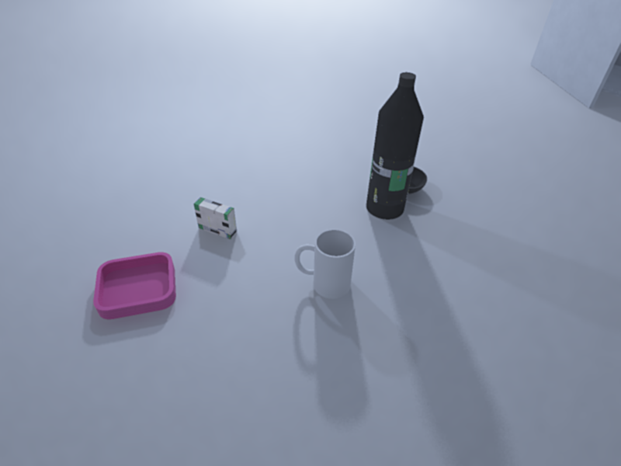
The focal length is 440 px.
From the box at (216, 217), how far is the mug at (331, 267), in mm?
About 283 mm.
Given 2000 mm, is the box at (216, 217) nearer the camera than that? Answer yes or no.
Yes.
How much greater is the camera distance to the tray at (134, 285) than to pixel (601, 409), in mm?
About 156 mm.
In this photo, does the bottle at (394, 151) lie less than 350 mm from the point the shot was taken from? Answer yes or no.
No.
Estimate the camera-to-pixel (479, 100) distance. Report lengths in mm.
About 1415 mm.
